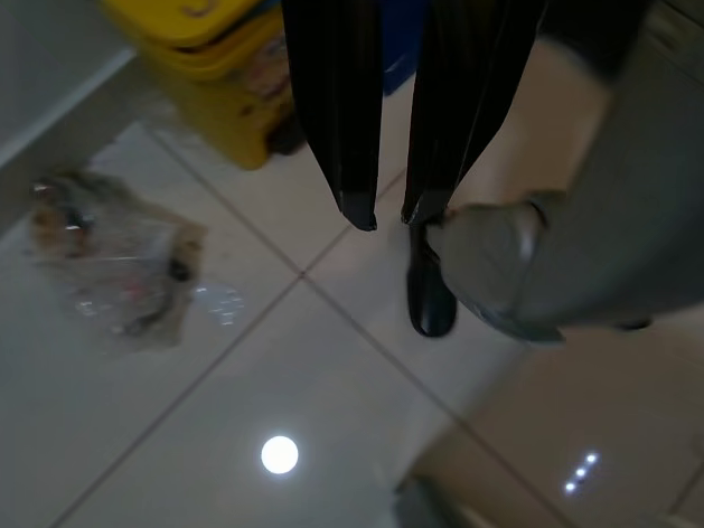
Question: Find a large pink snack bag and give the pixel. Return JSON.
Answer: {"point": null}

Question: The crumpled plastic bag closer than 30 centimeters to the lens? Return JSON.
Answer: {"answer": false}

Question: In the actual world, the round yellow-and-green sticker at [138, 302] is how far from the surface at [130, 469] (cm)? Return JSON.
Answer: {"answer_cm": null}

